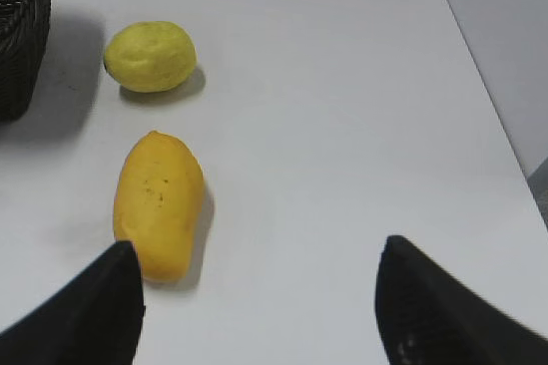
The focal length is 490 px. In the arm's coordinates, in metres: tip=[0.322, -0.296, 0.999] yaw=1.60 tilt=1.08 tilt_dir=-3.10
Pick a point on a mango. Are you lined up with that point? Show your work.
Mango: at (158, 203)
Spot straight below the gripper: below the picture
Error right in the picture ≈ -0.068 m
Error up in the picture ≈ 0.130 m
Picture right, in the arm's axes = (cos(yaw), sin(yaw)) = (cos(1.60), sin(1.60)) = (-0.029, 1.000)
Picture up, in the arm's axes = (-sin(yaw), cos(yaw)) = (-1.000, -0.029)
Move = error right × picture right + error up × picture up = -0.068 × (-0.029, 1.000) + 0.130 × (-1.000, -0.029) = (-0.128, -0.072) m
Target = tip + move = (0.322, -0.296) + (-0.128, -0.072) = (0.194, -0.368) m
Length of the move = √((-0.128)² + (-0.072)²) = 0.147 m
Lined up (within 0.02 m)? 0.147 ≥ 0.02, so no
